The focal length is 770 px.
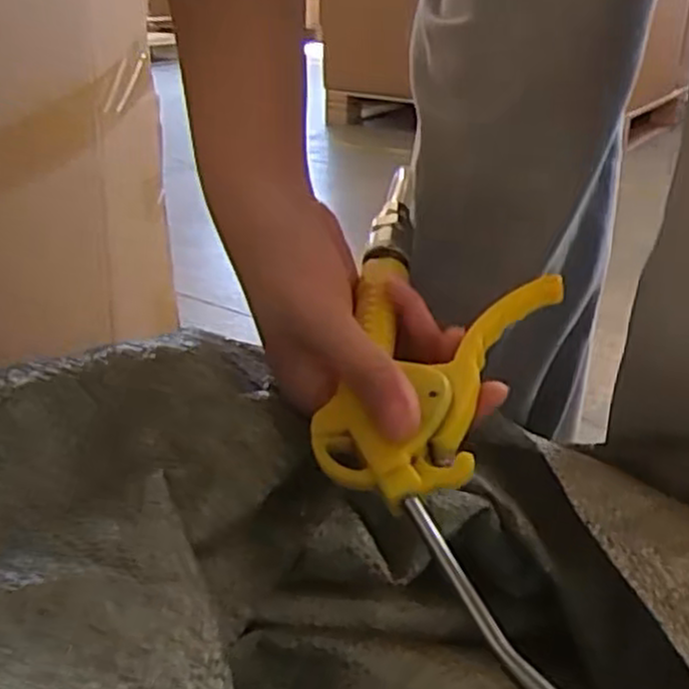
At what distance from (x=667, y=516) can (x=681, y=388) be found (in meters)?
0.06

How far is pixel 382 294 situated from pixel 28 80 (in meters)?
0.32

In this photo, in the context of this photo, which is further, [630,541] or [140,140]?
[140,140]

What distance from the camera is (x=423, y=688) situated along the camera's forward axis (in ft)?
0.97

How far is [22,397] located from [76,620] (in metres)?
0.07

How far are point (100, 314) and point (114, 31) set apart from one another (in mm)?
222

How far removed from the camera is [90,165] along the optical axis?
58.6 centimetres

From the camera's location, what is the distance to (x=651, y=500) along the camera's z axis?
340 mm

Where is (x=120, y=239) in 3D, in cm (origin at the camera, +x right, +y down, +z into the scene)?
(-19.0, -8.9, 65.5)

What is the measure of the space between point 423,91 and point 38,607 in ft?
1.02

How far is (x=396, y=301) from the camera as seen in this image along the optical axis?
0.32 metres

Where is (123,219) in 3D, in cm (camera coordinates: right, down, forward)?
(-18.8, -10.6, 65.9)

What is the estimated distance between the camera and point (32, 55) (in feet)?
1.66

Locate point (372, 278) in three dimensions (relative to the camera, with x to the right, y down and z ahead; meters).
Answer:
(0.012, -0.029, 0.333)

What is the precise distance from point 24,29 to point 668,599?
49.1 cm

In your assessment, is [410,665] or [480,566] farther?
[480,566]

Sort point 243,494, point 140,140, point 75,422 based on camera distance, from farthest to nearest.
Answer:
1. point 140,140
2. point 243,494
3. point 75,422

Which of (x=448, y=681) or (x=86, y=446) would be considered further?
(x=448, y=681)

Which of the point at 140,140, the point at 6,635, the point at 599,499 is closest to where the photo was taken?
the point at 6,635

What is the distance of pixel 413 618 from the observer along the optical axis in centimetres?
33.0

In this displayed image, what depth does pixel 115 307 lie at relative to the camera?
26.16 inches

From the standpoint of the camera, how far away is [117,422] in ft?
0.77

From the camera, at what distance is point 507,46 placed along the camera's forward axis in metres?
0.32
